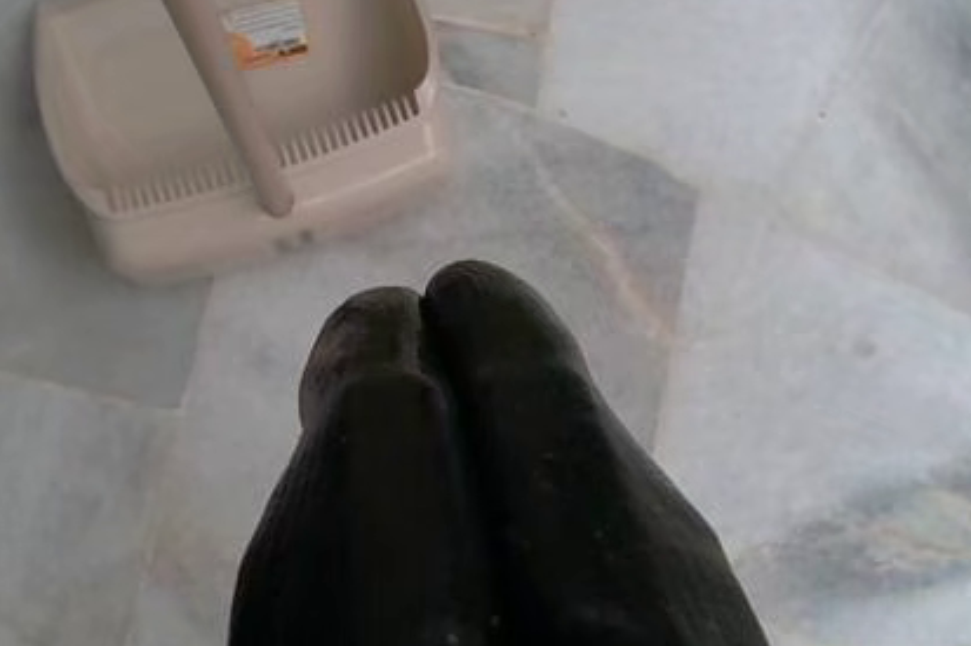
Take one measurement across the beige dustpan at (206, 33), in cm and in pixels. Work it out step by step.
Actual size ~ 26.1 cm
Opposite edges: (35, 53), (421, 10)
Size in pixels = sqrt((421 - 35)**2 + (53 - 10)**2) = 388 px
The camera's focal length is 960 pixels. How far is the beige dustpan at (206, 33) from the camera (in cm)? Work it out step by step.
Distance = focal length * actual size / size in pixels = 960 * 26.1 / 388 = 64.6 cm
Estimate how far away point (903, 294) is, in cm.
65.9
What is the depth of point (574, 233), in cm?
66.5
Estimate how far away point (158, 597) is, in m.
0.64
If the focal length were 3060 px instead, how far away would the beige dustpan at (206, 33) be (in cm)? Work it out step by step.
Distance = focal length * actual size / size in pixels = 3060 * 26.1 / 388 = 205.8 cm
